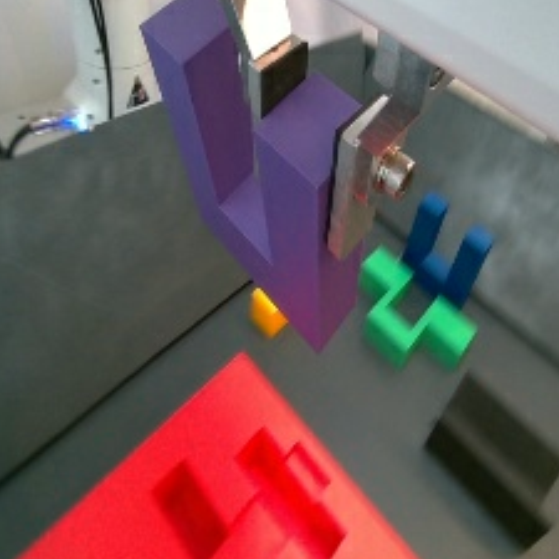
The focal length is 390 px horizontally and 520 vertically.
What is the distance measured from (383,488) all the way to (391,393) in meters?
0.094

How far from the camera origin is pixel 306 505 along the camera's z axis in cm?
36.1

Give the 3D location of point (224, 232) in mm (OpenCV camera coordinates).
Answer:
(-32, -21, 228)

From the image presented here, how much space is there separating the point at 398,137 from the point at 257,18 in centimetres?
5.7

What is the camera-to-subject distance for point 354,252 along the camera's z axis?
177 mm

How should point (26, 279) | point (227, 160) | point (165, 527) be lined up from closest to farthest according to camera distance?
point (227, 160)
point (165, 527)
point (26, 279)

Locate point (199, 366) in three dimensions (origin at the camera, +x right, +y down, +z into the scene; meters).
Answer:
(-0.095, 0.078, 0.467)

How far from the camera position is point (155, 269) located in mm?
464

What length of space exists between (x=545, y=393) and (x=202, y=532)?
17.75 inches

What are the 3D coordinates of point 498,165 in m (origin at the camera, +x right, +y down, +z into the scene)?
(0.342, -0.134, 0.597)

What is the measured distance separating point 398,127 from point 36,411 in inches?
16.12

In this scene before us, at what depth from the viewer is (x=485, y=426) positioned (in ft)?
1.470

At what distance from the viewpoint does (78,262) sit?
41.3 cm

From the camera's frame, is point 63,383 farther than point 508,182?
No

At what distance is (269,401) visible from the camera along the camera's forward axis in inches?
15.34

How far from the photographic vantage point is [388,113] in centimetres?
11.5

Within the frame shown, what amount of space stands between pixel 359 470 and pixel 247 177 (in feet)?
0.977

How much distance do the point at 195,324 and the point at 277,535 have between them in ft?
0.759

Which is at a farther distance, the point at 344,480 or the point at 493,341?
the point at 493,341

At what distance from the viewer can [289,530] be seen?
0.366 metres

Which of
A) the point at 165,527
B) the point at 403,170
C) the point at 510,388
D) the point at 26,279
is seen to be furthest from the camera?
the point at 510,388

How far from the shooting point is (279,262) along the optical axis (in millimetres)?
184
